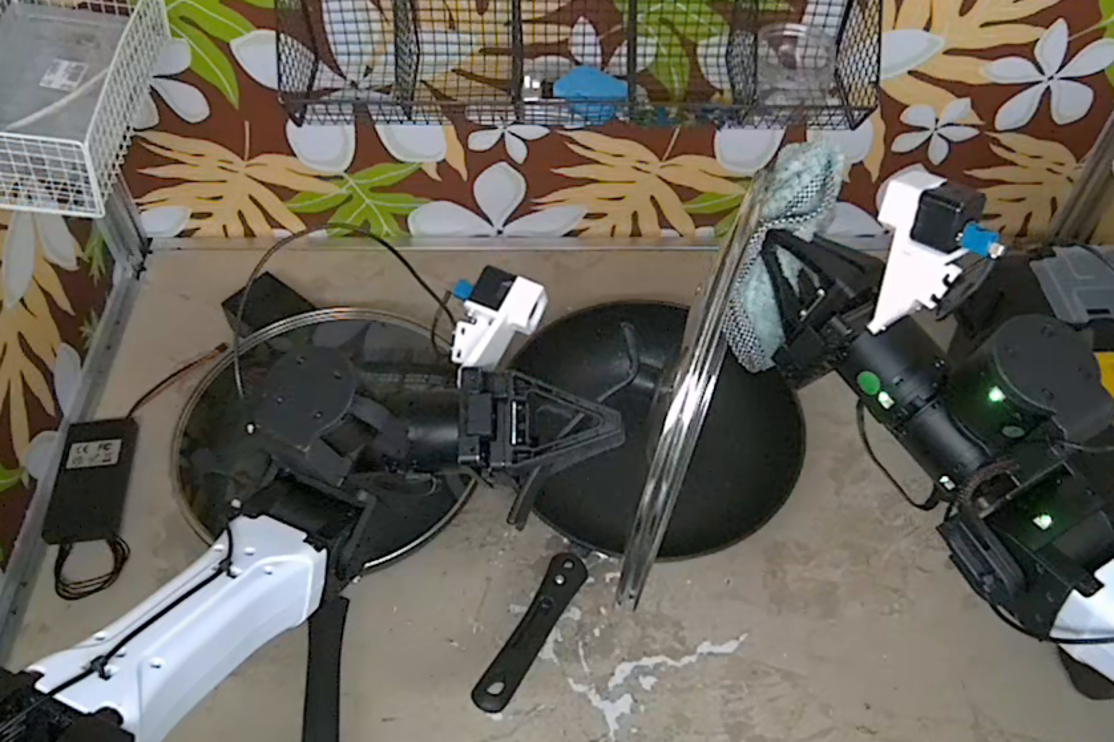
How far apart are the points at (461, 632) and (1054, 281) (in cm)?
66.7
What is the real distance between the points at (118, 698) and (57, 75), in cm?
63.3
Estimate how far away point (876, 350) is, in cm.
58.4
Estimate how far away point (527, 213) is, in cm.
124.5
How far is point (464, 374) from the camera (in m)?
0.619
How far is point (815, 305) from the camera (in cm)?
61.5
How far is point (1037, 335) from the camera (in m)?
0.511
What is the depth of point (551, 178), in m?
1.193
